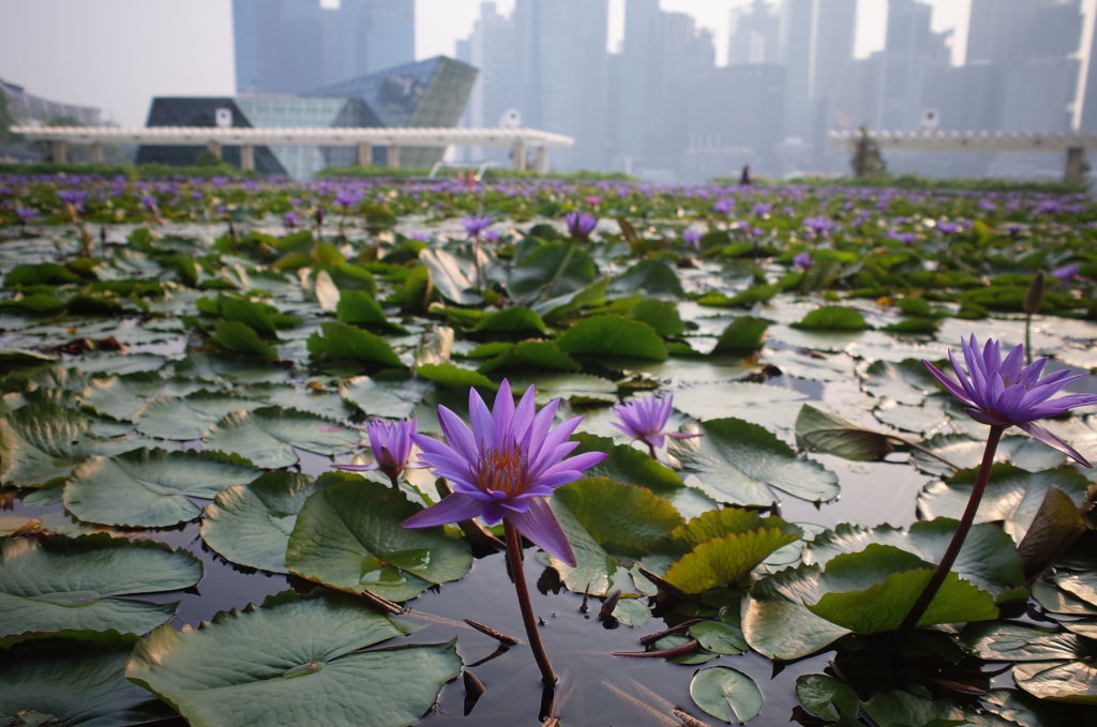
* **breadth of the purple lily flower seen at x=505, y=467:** 5 in
